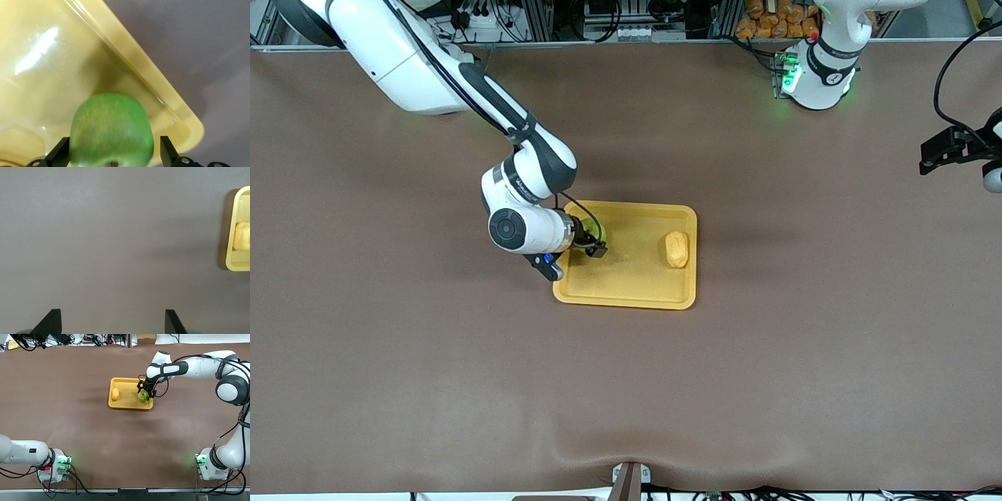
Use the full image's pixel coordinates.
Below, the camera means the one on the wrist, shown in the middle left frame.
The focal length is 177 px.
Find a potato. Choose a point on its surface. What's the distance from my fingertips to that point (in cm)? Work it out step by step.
Where the fingertips would meet: pixel (113, 321), depth ≈ 16.4 cm
Potato: pixel (245, 236), depth ≈ 52.6 cm
Forward = object depth - fingertip depth = 52.6 - 16.4 = 36.2 cm
Right of the fingertips ≈ 37.2 cm
Down from the fingertips ≈ -11.5 cm
Distance = sqrt(forward^2 + right^2 + down^2) = sqrt(36.2^2 + 37.2^2 + (-11.5)^2) = 53.2 cm
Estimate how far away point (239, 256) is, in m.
0.585
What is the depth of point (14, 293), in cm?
64.1
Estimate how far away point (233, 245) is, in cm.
56.1
